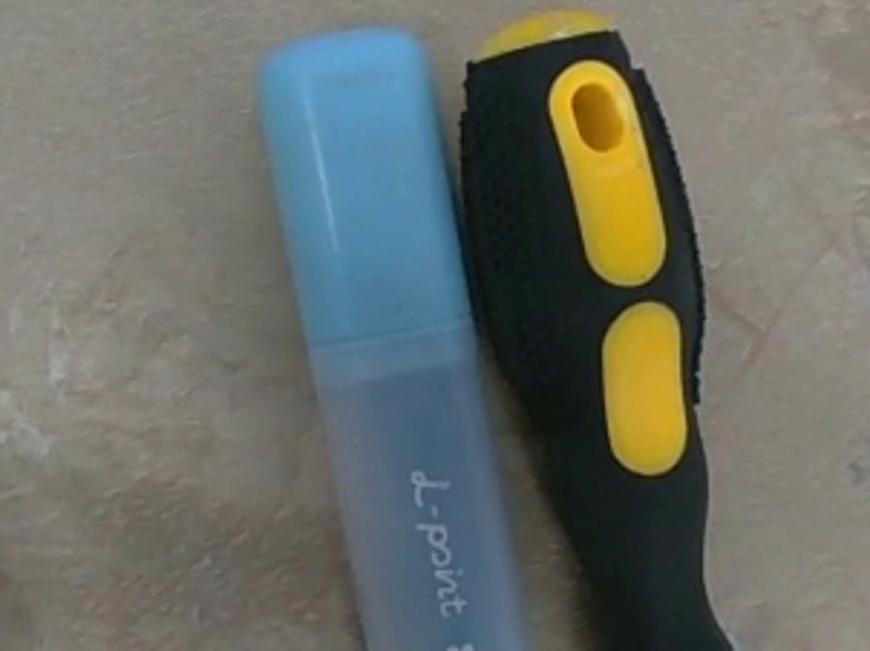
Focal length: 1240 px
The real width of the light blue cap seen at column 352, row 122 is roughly 2.3cm.
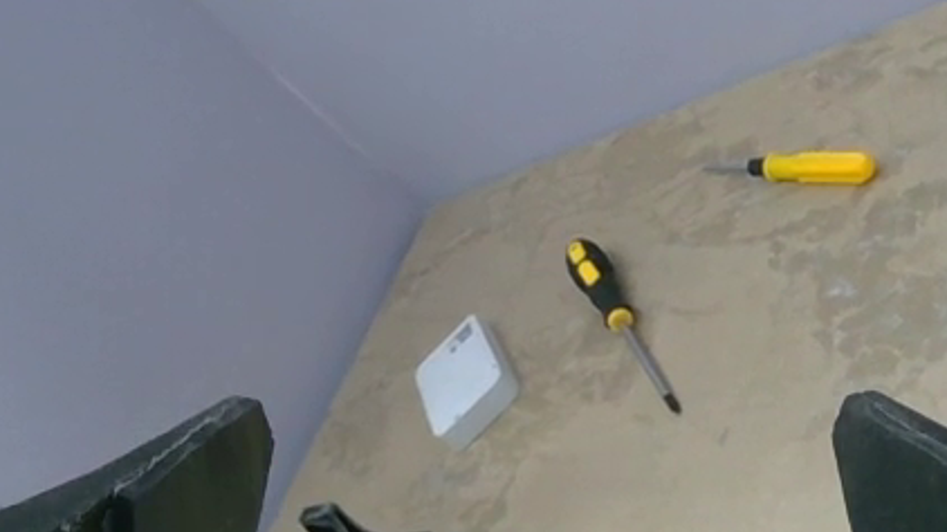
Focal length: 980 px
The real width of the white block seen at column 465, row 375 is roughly 7.6cm.
